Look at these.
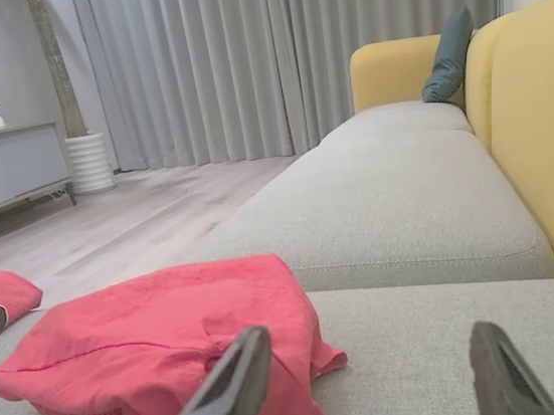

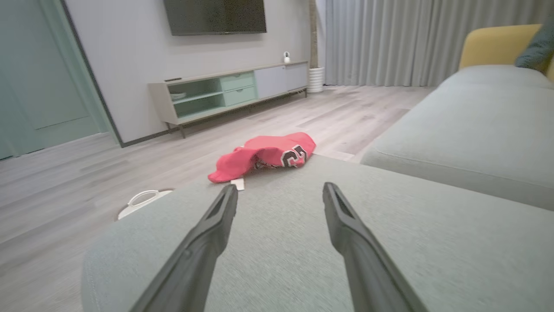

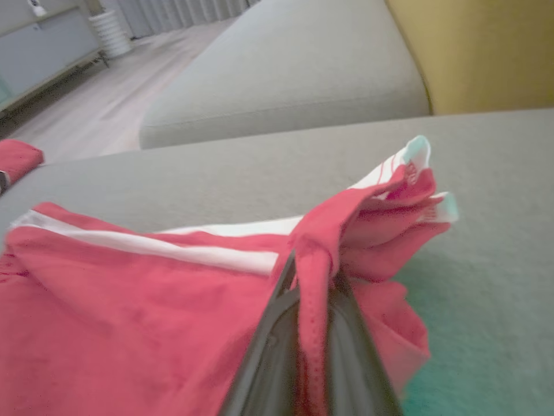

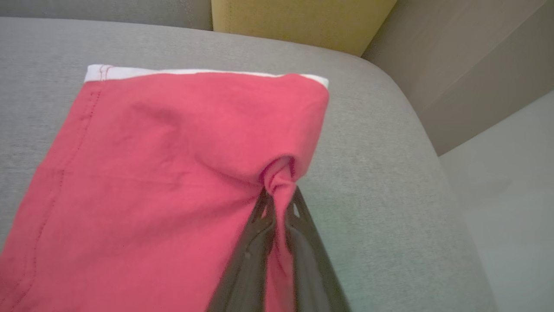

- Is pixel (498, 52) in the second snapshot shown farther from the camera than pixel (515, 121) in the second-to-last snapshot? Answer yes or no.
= Yes
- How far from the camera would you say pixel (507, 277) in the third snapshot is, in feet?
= 0.5
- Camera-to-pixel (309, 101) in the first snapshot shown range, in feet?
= 13.0
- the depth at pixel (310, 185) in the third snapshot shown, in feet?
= 0.8
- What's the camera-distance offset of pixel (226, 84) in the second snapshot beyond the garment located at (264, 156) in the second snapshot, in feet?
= 5.9
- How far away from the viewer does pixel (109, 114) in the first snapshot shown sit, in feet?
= 14.7
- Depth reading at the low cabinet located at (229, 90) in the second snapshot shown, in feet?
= 7.4
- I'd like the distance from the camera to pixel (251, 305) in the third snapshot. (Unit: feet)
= 0.5
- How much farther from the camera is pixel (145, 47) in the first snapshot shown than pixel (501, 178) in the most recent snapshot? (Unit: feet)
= 12.5
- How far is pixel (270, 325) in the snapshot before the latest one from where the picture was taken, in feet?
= 0.2
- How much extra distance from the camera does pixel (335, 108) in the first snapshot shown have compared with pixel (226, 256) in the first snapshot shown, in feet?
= 10.5
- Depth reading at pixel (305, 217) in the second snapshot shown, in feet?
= 1.0
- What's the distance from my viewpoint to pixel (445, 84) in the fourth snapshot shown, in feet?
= 1.0
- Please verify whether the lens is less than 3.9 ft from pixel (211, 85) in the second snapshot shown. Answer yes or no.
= No
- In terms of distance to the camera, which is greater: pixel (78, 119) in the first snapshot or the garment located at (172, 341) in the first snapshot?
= pixel (78, 119) in the first snapshot
